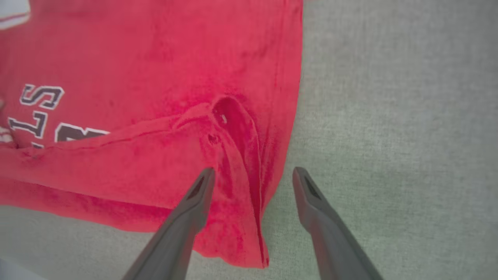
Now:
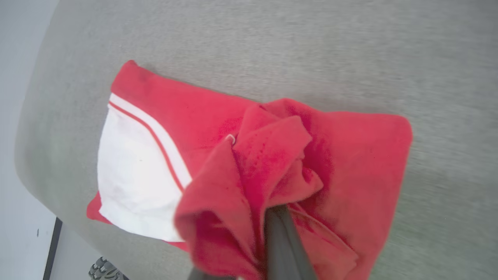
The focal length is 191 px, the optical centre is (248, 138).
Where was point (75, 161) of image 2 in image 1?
out of view
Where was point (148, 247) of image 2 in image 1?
[68, 241]
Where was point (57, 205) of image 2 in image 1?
out of view
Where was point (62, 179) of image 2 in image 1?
out of view
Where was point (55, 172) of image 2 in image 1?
out of view
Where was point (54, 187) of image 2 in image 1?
out of view
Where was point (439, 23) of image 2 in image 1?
out of view
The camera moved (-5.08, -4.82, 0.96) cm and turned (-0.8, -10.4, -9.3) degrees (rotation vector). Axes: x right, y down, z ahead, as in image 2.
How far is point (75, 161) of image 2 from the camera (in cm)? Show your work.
Same point in image 1: out of view, so can't triangulate
Depth ≈ 27.6 cm
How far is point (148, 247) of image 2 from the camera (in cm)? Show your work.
Same point in image 1: (68, 241)
Lens distortion: too large to triangulate
Depth ≈ 21.2 cm
